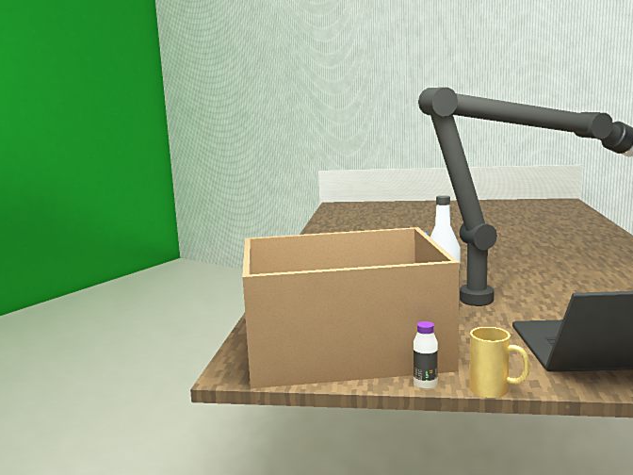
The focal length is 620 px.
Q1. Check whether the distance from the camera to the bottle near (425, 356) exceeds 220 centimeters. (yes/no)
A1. No

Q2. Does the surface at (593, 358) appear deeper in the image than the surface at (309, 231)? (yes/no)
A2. No

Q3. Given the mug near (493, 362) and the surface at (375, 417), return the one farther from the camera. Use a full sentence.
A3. Of the mug near (493, 362) and the surface at (375, 417), the more remote from the camera is the surface at (375, 417).

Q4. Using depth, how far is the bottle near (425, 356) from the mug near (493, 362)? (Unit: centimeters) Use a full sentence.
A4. Measured point to point, the bottle near (425, 356) and the mug near (493, 362) are 11.9 centimeters apart.

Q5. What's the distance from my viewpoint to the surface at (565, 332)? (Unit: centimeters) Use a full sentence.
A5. The camera sees the surface at (565, 332) at a depth of 110.2 centimeters.

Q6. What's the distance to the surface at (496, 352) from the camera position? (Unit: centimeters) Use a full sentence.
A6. In camera coordinates, the surface at (496, 352) has a depth of 107.9 centimeters.

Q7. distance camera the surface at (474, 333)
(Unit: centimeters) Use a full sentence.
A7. In camera coordinates, the surface at (474, 333) has a depth of 112.9 centimeters.

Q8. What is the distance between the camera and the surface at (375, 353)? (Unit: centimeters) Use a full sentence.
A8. The range from the camera to the surface at (375, 353) is 117.8 centimeters.

